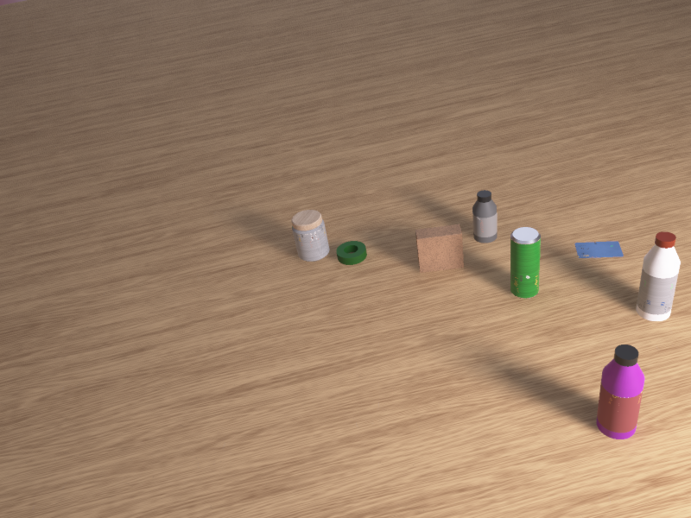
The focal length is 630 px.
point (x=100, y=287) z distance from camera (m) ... 1.4
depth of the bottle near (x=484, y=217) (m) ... 1.3
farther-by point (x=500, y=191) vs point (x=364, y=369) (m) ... 0.4
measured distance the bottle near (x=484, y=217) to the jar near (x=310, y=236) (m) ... 0.4
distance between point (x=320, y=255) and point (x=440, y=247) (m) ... 0.3
